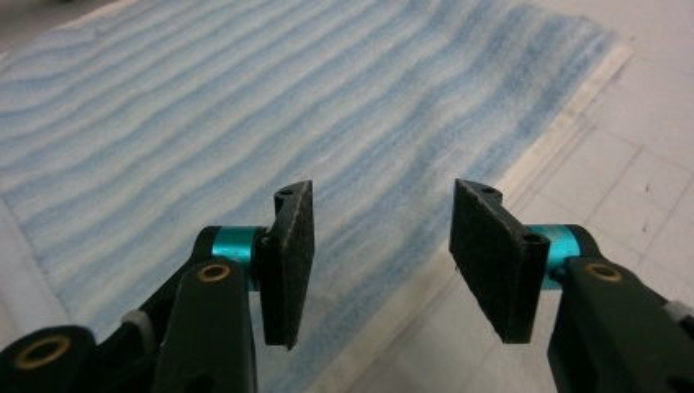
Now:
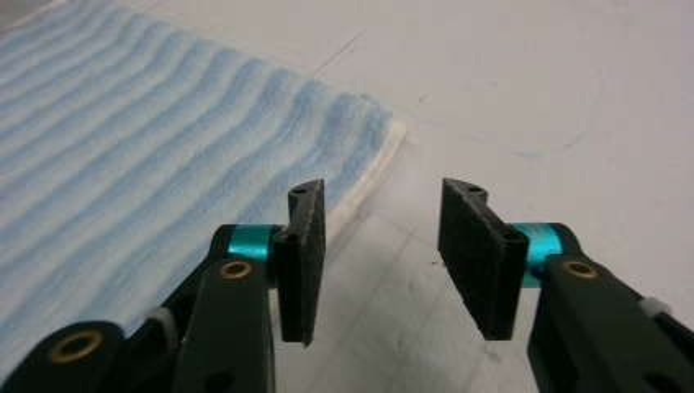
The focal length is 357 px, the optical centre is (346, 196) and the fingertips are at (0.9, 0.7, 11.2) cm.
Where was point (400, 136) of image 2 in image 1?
[620, 61]
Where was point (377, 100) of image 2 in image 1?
[598, 22]
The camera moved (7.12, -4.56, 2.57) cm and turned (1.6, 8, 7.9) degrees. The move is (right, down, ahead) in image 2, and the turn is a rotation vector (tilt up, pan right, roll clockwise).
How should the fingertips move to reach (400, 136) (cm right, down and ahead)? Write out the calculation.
In image 1: (620, 61)
Lens distortion: small
Corrected for the turn = (620, 61) rotated by (-1.6, -8, -7.9) degrees = (528, 54)
Parallax in x = 528 - 400 = 128 px
Pixels from centre = 528 - 346 = 182 px
Depth = (focal length × move right - pixels from centre × move ahead) / parallax = (357 × 7.12 - 182 × 2.57) / 128 = (2541.84 - 467.74) / 128 = 2074.1 / 128 = 16.2 cm
Right of the camera = (x - centre x) × depth / focal length = (400 - 346) × 16.2 / 357 = 2.5 cm
Down from the camera = (y - centre y) × depth / focal length = (136 - 196) × 16.2 / 357 = -2.7 cm
From the fingertips = (right, down, depth) - fingertips = (2.5, -2.7, 16.2) - (0.9, 0.7, 11.2) = (1.6, -3.4, 5.0) cm
Between the fingers? no
